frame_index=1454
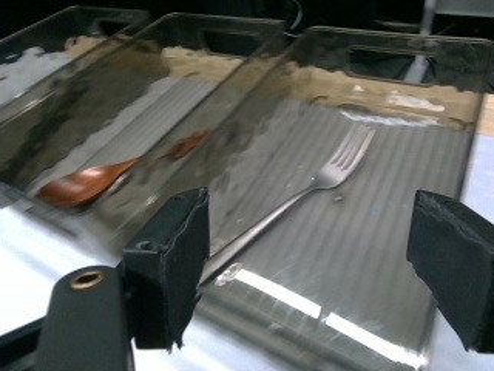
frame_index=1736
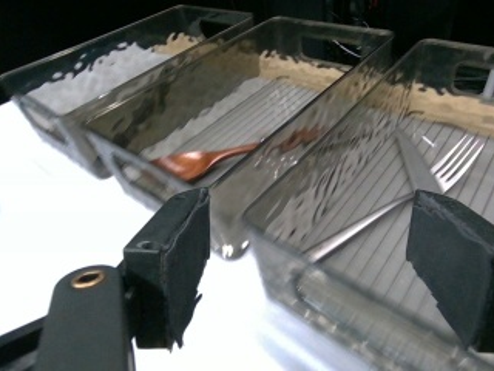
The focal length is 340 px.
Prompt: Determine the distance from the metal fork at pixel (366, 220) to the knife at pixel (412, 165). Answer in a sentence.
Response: Measured point to point, the metal fork at pixel (366, 220) and the knife at pixel (412, 165) are 8.0 centimetres apart.

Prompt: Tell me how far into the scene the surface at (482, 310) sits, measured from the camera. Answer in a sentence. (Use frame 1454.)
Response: The surface at (482, 310) sits 6.4 centimetres from the camera.

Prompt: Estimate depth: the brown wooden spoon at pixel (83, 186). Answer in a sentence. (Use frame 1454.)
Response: The distance from the camera to the brown wooden spoon at pixel (83, 186) comes out to 30.8 centimetres.

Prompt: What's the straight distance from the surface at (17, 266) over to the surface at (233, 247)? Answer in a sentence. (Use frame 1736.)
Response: The surface at (17, 266) and the surface at (233, 247) sit about 18.4 centimetres from each other.

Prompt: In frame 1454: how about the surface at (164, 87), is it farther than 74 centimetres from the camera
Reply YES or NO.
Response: NO.

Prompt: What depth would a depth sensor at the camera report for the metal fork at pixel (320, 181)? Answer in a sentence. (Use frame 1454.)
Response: The depth of the metal fork at pixel (320, 181) is 27.6 centimetres.

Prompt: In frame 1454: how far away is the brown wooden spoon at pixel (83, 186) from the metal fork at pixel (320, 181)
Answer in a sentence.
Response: In the real scene, the metal fork at pixel (320, 181) and the brown wooden spoon at pixel (83, 186) are separated by 20.6 centimetres, point to point.

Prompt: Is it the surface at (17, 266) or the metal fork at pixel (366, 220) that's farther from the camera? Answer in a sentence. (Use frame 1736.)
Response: As for the surface at (17, 266) and the metal fork at pixel (366, 220), the farther away is the surface at (17, 266).

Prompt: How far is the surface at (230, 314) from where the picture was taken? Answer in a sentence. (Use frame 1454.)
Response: Looking through the camera, the surface at (230, 314) is about 21.9 centimetres away.

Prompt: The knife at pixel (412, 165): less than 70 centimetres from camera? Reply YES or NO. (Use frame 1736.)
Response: YES.

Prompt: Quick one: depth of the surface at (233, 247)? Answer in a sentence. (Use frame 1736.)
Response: Relative to the camera, the surface at (233, 247) sits at a depth of 24.5 centimetres.

